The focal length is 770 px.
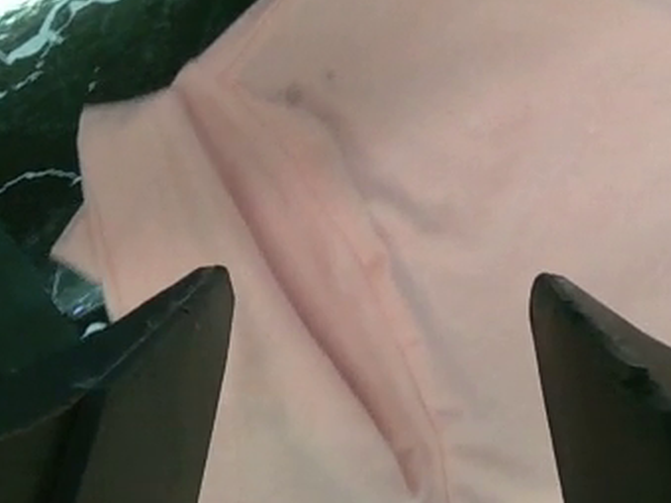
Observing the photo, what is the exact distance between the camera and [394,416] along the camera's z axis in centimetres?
28.9

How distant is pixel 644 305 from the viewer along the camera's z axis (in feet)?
0.977

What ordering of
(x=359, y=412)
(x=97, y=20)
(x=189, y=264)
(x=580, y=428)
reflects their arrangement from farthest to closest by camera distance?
(x=359, y=412), (x=189, y=264), (x=97, y=20), (x=580, y=428)

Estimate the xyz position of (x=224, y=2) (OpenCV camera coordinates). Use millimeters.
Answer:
(-35, -78, 240)

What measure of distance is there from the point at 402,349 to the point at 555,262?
0.066m

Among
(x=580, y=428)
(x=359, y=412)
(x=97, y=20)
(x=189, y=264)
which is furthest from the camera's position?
(x=359, y=412)

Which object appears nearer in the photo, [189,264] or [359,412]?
[189,264]

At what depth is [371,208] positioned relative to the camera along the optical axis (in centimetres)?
26.7

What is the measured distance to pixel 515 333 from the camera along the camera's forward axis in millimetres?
291

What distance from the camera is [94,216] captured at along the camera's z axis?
251mm

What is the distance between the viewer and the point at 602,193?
0.282 meters

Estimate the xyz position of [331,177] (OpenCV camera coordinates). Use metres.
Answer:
(-0.001, -0.025, 0.262)

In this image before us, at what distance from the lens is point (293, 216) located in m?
0.262

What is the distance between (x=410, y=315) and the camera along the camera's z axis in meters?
0.280

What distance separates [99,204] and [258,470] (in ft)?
0.361

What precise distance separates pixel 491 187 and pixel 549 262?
38mm

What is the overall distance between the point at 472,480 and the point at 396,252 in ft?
0.325

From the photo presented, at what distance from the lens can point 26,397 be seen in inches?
3.51

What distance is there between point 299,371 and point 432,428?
0.187 ft

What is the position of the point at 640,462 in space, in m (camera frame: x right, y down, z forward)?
(0.036, 0.025, 0.091)

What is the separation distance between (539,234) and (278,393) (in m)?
0.111

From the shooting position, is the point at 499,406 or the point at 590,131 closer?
the point at 590,131

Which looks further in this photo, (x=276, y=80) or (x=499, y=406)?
(x=499, y=406)
